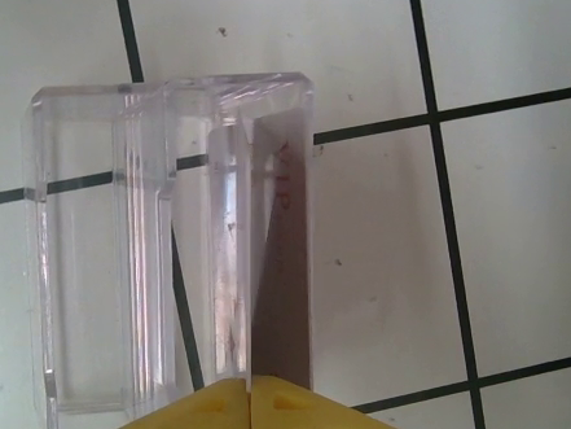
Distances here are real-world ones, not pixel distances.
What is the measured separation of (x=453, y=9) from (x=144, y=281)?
0.14 m

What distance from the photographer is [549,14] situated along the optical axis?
193 millimetres

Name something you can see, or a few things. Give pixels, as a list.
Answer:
- thin credit card (285, 276)
- clear plastic box (102, 265)

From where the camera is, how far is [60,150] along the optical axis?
165 millimetres

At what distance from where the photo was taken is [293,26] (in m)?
0.18

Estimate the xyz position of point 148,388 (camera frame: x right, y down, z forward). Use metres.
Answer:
(-0.048, 0.061, 0.175)

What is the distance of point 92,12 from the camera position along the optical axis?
0.17 meters

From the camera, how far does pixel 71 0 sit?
16.4 cm

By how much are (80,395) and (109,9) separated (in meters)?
0.13

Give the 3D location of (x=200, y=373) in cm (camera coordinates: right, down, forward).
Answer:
(-3.0, 5.6, 17.8)

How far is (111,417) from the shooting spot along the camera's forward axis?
0.571 ft

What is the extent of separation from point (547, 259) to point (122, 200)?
15.6 centimetres

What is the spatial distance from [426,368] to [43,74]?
170 millimetres

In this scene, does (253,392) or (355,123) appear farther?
(355,123)

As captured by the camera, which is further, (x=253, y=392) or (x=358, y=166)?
(x=358, y=166)

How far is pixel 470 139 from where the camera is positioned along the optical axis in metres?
0.19

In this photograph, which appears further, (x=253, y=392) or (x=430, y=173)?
(x=430, y=173)

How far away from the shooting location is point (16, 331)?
0.17 meters
